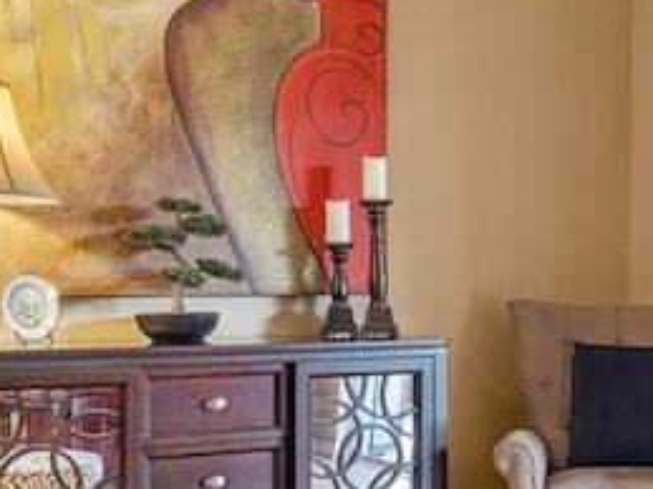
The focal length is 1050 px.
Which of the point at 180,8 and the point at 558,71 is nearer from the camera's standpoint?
the point at 180,8

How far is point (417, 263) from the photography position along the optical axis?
3728 millimetres

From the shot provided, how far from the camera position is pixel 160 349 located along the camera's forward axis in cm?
287

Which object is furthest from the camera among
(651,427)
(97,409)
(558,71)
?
(558,71)

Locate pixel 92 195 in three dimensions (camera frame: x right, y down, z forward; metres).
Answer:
(-0.69, -0.14, 3.21)

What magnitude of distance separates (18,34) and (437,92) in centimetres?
143

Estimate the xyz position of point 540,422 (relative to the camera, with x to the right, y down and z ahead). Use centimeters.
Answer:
(74, 61, 355)

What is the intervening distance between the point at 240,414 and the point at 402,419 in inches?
20.6

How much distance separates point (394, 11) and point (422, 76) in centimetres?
25

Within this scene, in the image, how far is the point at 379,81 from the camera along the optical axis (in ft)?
11.9

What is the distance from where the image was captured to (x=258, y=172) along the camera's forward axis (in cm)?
344

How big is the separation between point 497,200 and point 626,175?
2.09ft

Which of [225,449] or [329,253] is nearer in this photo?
[225,449]

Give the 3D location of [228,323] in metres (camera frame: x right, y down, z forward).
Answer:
(-0.31, 0.26, 3.41)

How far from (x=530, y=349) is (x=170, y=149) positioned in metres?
1.39

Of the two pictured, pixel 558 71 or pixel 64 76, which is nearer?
pixel 64 76

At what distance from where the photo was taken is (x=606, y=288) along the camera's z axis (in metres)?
4.10

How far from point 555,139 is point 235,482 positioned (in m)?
1.87

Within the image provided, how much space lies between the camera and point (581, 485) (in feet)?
10.1

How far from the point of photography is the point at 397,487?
125 inches

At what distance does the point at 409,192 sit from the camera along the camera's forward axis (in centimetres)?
373

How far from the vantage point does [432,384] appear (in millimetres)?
3232

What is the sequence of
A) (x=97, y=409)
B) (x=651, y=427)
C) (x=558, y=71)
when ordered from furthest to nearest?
(x=558, y=71)
(x=651, y=427)
(x=97, y=409)
